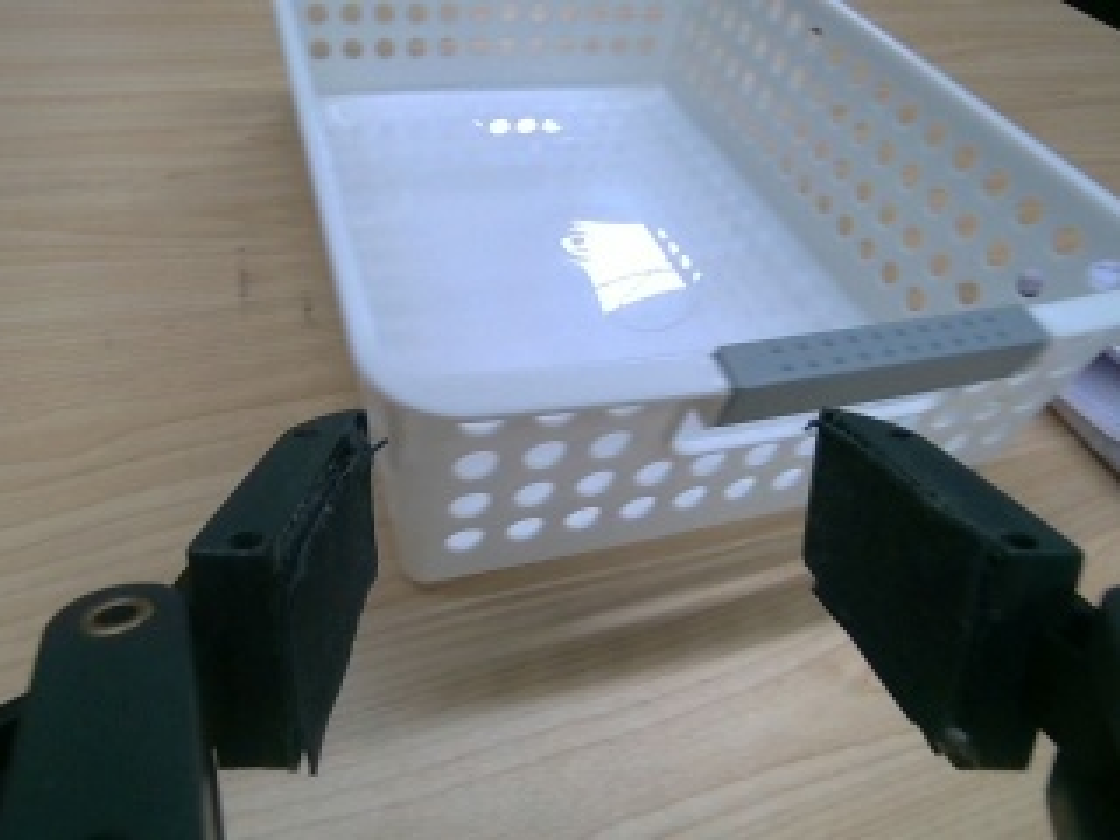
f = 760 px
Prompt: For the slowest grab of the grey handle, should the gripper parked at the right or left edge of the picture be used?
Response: Left.

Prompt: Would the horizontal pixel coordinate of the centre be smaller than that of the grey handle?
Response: Yes.

